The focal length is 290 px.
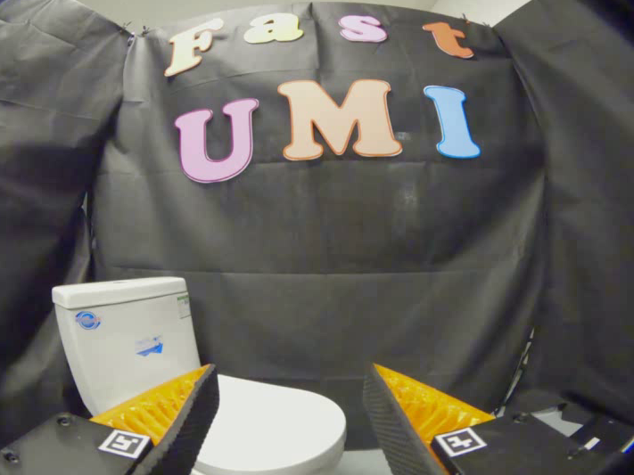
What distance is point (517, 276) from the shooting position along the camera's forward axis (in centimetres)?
74.0

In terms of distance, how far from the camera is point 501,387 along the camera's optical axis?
0.732 meters

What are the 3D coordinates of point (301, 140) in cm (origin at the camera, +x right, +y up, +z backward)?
(-3.8, 31.2, -77.6)

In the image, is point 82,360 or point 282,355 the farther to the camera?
point 282,355

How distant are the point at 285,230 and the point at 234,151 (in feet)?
1.021

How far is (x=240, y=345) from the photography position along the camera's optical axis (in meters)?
0.788

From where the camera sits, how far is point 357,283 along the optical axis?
2.575 feet

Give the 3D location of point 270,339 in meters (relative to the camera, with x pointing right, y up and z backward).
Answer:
(-0.131, -0.334, -0.786)

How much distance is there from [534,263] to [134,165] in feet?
4.468

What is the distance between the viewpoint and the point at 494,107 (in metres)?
0.760

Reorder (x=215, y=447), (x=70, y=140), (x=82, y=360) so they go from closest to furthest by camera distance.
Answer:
(x=215, y=447), (x=82, y=360), (x=70, y=140)

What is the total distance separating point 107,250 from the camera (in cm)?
77.6

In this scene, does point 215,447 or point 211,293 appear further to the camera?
point 211,293

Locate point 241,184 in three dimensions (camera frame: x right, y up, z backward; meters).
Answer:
(-0.214, 0.175, -0.804)

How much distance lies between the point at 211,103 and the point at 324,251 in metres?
0.645

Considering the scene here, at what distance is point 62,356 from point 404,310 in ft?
3.263

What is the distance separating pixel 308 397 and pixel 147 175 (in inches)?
34.04

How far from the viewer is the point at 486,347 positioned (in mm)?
734

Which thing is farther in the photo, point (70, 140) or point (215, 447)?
point (70, 140)

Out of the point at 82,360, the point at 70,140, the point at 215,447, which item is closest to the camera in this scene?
the point at 215,447

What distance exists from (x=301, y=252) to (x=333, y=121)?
436 millimetres

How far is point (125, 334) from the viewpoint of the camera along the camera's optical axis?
0.481 meters

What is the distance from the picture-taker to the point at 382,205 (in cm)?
77.8
